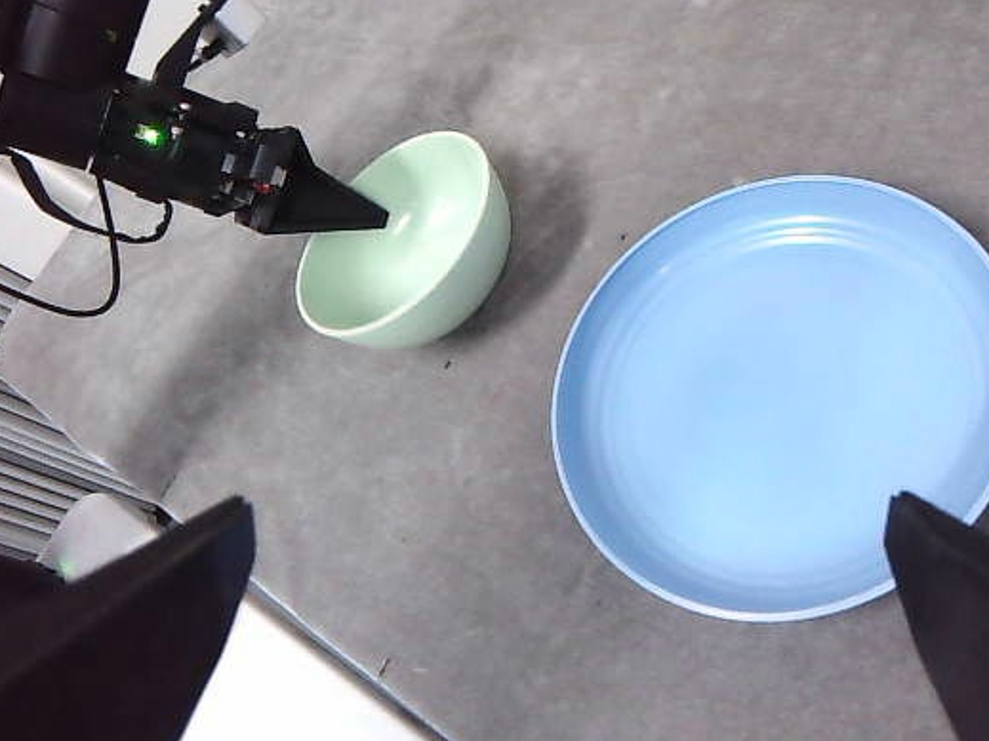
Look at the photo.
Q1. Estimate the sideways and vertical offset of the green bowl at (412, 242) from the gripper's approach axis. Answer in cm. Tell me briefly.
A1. Shift 9.6cm left and 7.6cm down.

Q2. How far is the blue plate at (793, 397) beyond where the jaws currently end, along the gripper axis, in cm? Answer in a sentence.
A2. The blue plate at (793, 397) lies ahead of the gripper tips, along the gripper axis, by 22.7cm.

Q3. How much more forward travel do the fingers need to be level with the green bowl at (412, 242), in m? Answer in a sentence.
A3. Along the gripper's pointing direction, the green bowl at (412, 242) lies ahead of the fingertips by 0.402m.

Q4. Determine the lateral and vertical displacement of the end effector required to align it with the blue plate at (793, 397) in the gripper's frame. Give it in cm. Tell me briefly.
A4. Shift 9.6cm right and 9.4cm down.

